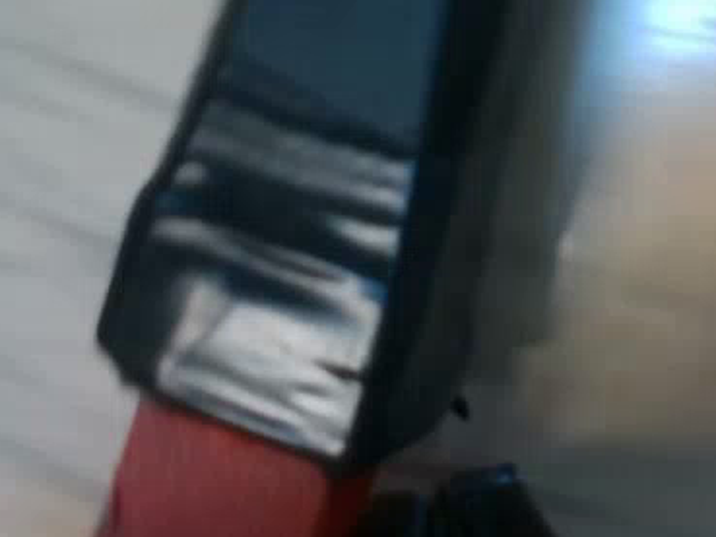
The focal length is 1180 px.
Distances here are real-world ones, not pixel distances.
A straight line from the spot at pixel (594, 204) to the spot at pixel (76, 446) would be 0.06m long.
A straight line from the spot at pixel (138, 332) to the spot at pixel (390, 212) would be 0.02m long.
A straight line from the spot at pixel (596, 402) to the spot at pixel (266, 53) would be 0.04m long.
